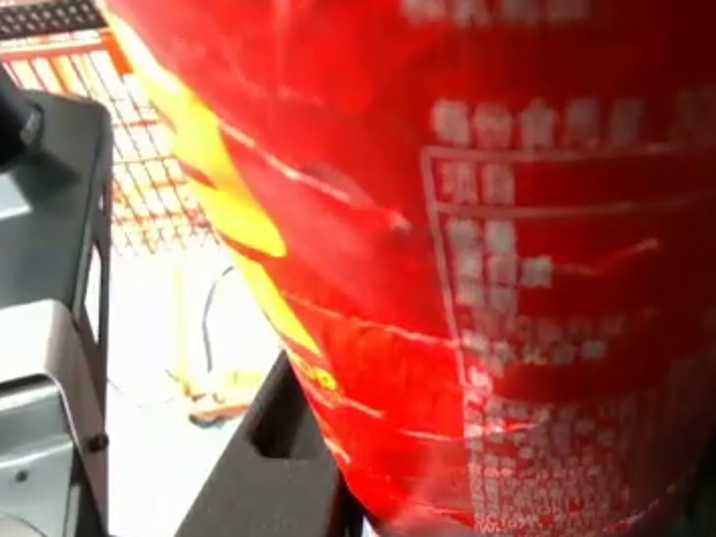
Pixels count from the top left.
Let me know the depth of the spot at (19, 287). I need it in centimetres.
The camera is 42.4 centimetres from the spot at (19, 287).
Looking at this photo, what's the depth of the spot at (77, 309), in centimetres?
41.1 centimetres, roughly.
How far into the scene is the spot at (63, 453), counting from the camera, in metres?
0.359 metres from the camera.
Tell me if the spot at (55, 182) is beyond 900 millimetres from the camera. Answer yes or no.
No.
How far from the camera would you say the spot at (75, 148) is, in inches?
About 19.9 inches.
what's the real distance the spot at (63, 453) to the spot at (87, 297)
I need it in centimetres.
10.1 centimetres or so.
